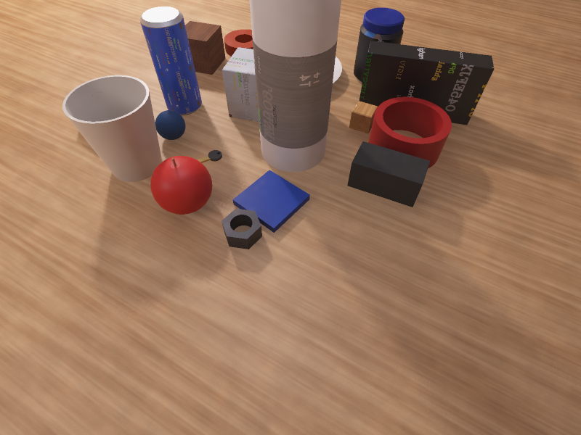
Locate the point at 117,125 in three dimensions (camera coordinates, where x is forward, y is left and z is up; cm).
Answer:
(37.5, 18.1, 9.7)

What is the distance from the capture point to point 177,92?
0.504 meters

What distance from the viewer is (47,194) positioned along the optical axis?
44.0 centimetres

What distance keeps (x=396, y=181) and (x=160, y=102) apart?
1.253 ft

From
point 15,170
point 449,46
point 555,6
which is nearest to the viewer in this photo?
point 15,170

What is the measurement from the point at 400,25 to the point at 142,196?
433 millimetres

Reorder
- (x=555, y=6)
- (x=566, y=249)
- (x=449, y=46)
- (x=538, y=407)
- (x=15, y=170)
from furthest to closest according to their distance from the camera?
(x=555, y=6) > (x=449, y=46) > (x=15, y=170) > (x=566, y=249) > (x=538, y=407)

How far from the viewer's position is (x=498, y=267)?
14.97 inches

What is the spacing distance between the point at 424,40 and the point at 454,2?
20.4 cm

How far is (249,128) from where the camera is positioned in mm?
520

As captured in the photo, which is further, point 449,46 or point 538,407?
point 449,46

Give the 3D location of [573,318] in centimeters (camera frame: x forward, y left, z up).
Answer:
(34.6, -27.4, -9.8)

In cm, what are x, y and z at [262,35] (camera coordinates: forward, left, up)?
(34.1, 2.7, 17.3)

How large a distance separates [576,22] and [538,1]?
10.8cm

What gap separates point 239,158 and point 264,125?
7.2 centimetres

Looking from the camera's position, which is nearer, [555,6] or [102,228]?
[102,228]

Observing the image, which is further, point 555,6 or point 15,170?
point 555,6

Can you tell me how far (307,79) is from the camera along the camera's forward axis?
14.34 inches

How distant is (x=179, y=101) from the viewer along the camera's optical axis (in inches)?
20.31

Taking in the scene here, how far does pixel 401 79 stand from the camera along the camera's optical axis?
19.59 inches

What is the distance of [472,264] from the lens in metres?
0.382

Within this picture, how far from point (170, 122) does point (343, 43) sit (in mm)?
387

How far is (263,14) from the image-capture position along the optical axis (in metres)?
0.324
